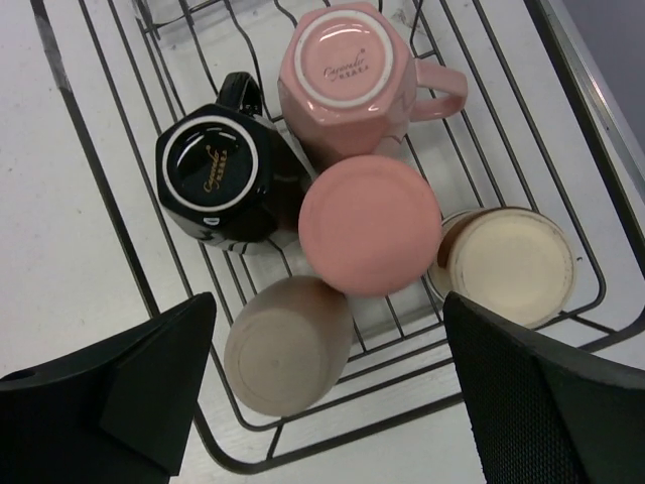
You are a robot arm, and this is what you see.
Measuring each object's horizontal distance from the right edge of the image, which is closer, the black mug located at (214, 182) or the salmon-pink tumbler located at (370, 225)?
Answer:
the salmon-pink tumbler
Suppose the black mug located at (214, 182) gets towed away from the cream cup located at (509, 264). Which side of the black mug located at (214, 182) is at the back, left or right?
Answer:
right
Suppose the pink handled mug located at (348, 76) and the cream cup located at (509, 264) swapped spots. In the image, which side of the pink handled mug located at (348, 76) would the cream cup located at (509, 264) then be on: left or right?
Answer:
left
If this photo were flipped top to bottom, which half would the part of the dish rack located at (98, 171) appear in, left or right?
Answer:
left
